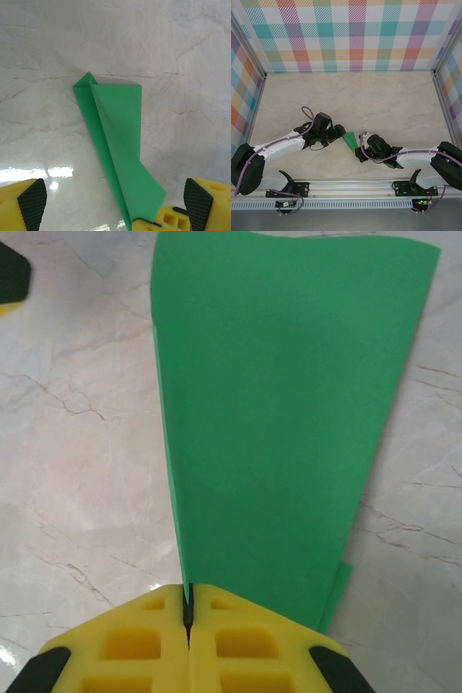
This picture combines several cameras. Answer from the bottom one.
Q1. The distance from the gripper fingertips to the paper plane at pixel (x=284, y=405) is what, in centimeters?
A1. 7.3

